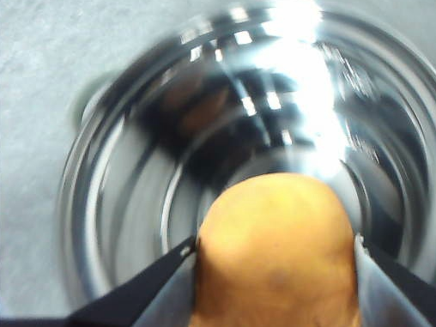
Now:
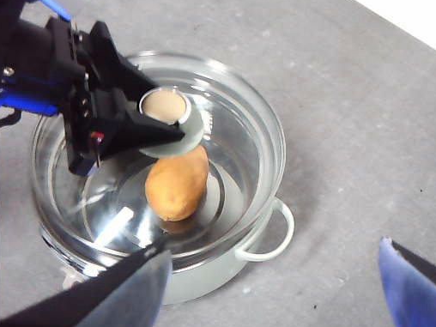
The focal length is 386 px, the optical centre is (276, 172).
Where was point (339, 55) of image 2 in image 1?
out of view
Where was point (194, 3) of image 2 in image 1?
out of view
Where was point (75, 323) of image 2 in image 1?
on the gripper
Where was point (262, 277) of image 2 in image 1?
out of view
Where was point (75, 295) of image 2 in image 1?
on the gripper
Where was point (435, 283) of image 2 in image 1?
on the gripper
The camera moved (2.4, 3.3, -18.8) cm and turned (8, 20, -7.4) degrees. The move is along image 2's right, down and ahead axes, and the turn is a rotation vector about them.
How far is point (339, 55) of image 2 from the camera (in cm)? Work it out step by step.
Same point in image 1: out of view, so can't triangulate
Depth by eye ≈ 68.2 cm
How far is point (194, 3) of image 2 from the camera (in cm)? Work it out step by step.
Same point in image 1: out of view, so can't triangulate
Depth by eye ≈ 69.7 cm
